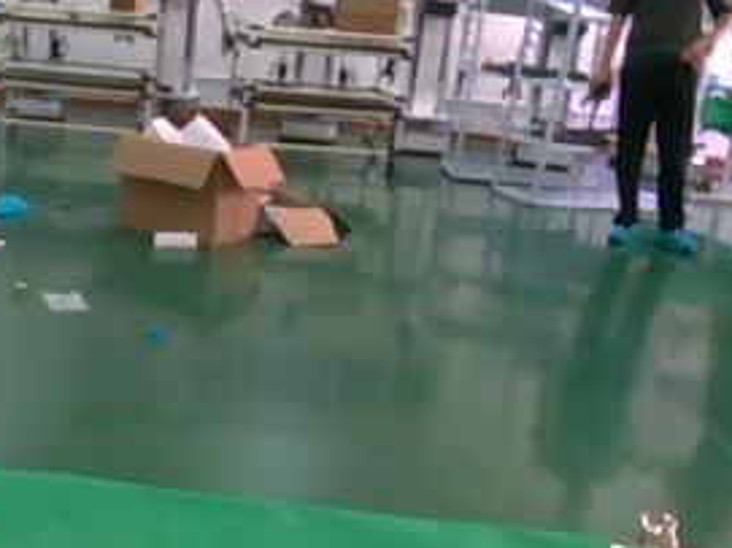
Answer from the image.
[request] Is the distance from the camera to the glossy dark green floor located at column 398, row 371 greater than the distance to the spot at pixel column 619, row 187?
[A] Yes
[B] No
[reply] B
